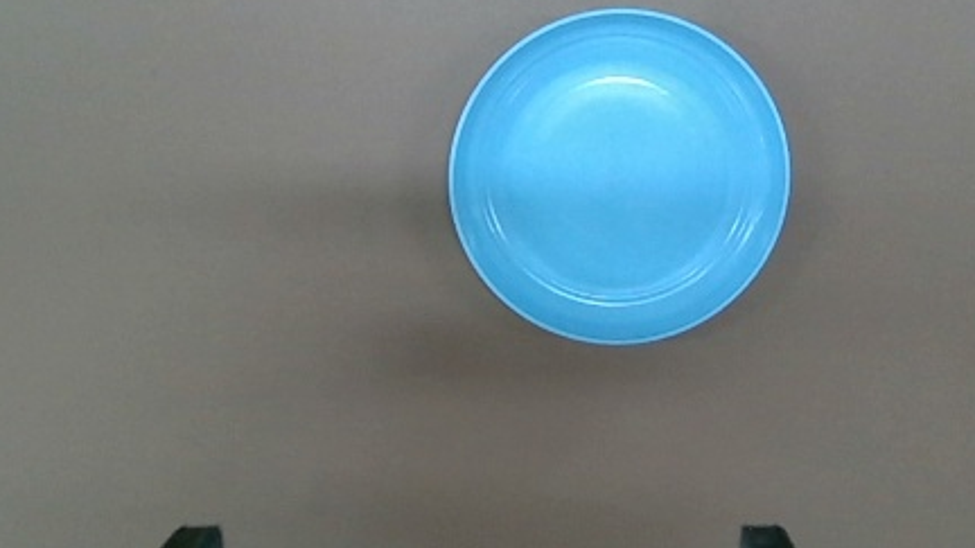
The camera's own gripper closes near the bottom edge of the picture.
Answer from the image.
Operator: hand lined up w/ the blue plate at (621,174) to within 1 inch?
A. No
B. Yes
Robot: A
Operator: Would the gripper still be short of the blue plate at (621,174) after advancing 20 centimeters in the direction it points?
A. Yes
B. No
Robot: A
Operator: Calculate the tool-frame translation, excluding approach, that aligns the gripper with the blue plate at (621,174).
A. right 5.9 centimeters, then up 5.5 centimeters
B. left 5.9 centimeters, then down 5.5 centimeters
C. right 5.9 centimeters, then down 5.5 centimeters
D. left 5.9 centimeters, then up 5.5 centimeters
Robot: A
